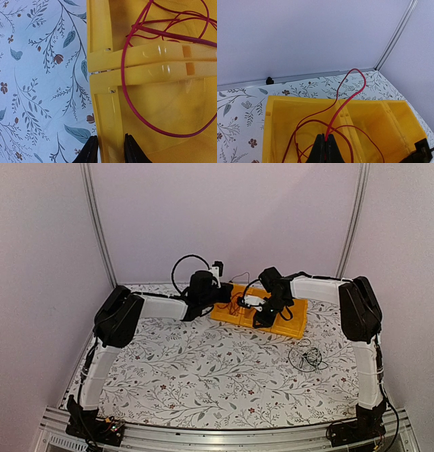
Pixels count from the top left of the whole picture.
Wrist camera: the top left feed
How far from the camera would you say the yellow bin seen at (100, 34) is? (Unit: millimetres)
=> 86 millimetres
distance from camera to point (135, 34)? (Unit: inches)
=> 5.0 inches
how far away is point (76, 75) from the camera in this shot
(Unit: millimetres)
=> 124 millimetres
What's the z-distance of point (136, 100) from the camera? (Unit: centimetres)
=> 12.6 centimetres
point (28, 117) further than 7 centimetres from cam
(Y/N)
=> Y
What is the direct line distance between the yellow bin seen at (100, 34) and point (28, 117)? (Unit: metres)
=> 0.130 metres
